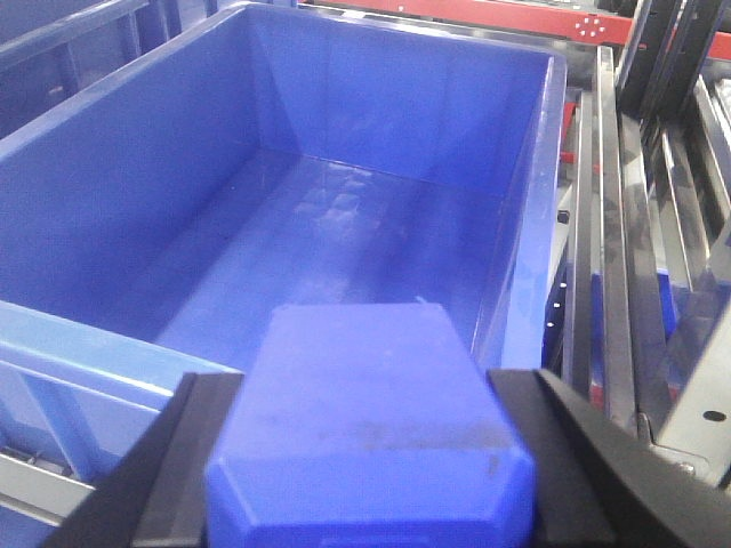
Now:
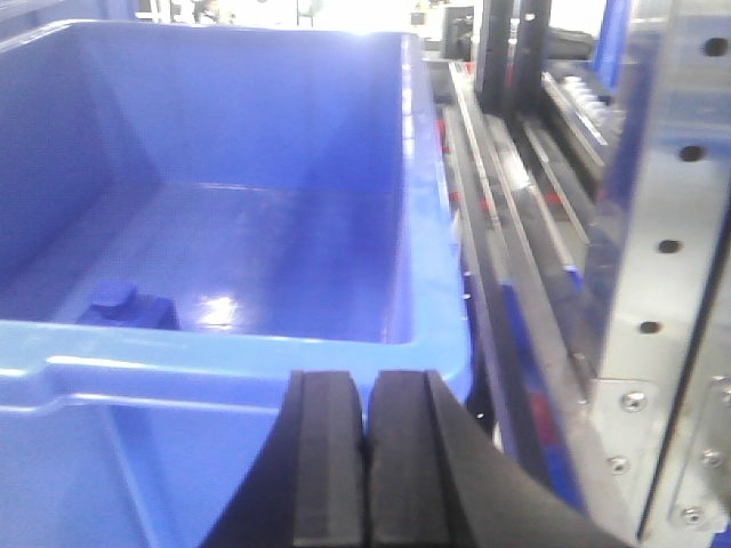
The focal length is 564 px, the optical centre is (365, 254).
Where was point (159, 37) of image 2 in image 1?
[319, 26]
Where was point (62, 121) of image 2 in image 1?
[227, 97]
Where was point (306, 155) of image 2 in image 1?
[432, 151]
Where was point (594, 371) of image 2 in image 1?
[653, 437]
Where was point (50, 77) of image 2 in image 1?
[223, 59]
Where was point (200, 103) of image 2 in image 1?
[345, 91]
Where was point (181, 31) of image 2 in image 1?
[338, 25]
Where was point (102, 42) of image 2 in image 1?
[269, 26]
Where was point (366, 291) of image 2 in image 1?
[463, 300]
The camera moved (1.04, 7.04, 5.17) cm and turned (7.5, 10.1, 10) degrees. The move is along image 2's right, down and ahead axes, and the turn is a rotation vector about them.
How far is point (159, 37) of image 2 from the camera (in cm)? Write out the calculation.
Match in image 1: (319, 26)
Lens distortion: small
Corrected for the turn = (319, 26) rotated by (-7.5, -10.1, -10) degrees = (188, 121)
Parallax in y = 121 - 37 = 84 px
Pixels from centre = 121 - 254 = -133 px
Depth = (focal length × move down - pixels from centre × move ahead) / parallax = (564 × 7.04 - (-133) × 5.17) / 84 = (3970.56 - (-687.61)) / 84 = 4658.17 / 84 = 55.5 cm
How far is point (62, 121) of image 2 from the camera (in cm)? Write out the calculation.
Match in image 1: (227, 97)
Lens distortion: small
Corrected for the turn = (227, 97) rotated by (-7.5, -10.1, -10) degrees = (101, 202)
Parallax in y = 202 - 121 = 81 px
Pixels from centre = 202 - 254 = -52 px
Depth = (focal length × move down - pixels from centre × move ahead) / parallax = (564 × 7.04 - (-52) × 5.17) / 81 = (3970.56 - (-268.84)) / 81 = 4239.4 / 81 = 52.3 cm
